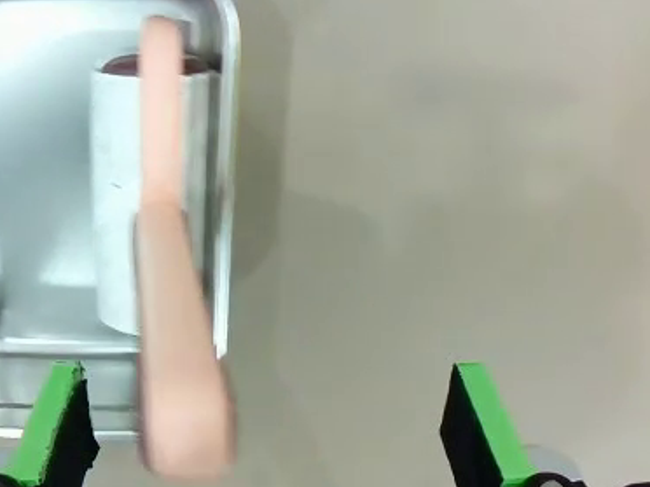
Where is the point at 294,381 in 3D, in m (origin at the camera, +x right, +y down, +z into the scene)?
(-0.015, 0.070, 0.315)

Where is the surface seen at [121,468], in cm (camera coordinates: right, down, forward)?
(-10.8, 12.3, 31.5)

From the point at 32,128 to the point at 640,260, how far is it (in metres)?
0.323

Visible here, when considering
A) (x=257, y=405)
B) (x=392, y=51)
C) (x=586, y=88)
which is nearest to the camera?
(x=392, y=51)

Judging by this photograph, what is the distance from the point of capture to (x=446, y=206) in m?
0.296

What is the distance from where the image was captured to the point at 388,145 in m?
0.278

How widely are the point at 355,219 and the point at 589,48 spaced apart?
142 millimetres

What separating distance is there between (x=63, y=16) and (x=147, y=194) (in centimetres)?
9.1

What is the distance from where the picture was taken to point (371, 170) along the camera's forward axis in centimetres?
28.1

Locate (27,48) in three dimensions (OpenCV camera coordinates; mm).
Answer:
(-120, -79, 228)

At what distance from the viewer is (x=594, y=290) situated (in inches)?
13.22

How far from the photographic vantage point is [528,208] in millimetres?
306

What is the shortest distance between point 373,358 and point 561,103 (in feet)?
0.518

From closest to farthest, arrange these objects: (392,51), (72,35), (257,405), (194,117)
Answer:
(194,117) → (72,35) → (392,51) → (257,405)

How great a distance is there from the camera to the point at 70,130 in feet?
0.806

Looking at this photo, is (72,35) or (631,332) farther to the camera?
(631,332)

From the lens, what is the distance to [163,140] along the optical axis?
0.658ft

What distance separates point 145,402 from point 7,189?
0.173 metres

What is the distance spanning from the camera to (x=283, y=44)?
25.2 cm

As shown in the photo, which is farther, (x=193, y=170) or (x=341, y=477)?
(x=341, y=477)

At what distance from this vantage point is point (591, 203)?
12.31 inches

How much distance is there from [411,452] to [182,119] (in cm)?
24.0

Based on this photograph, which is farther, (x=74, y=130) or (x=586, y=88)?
(x=586, y=88)
